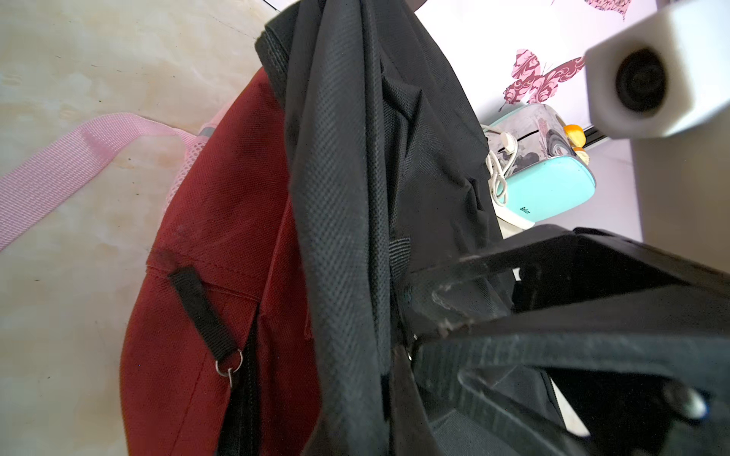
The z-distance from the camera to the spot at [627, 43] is 85 mm.
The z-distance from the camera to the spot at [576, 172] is 499 mm.
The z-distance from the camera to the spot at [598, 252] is 107 mm.
